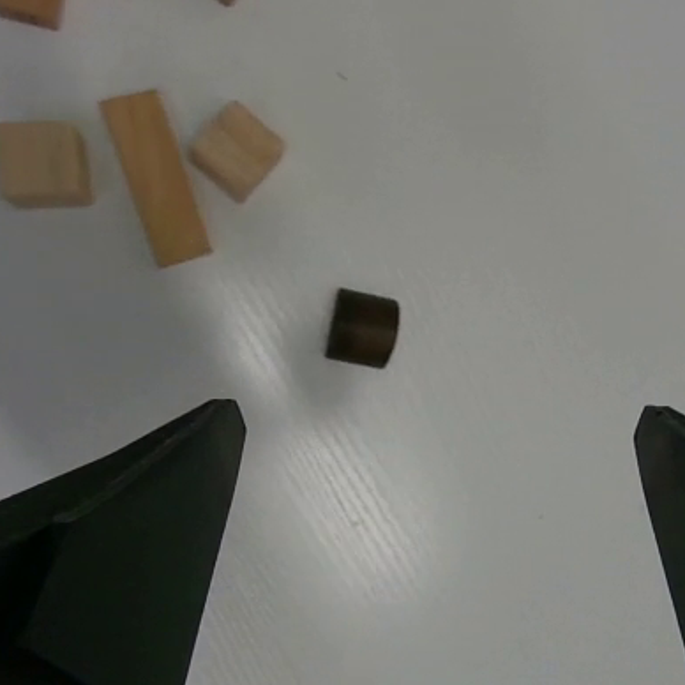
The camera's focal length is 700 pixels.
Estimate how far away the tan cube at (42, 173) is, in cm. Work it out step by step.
True size ≈ 3.3 cm
Edges: (40, 122), (44, 205)
Size in pixels = √((44 - 40)² + (205 - 122)²) = 83 px
Depth = focal length × true size / size in pixels = 700 × 3.3 / 83 = 27.8 cm
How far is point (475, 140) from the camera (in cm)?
36.3
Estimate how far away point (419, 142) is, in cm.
35.3
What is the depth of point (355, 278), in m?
0.342
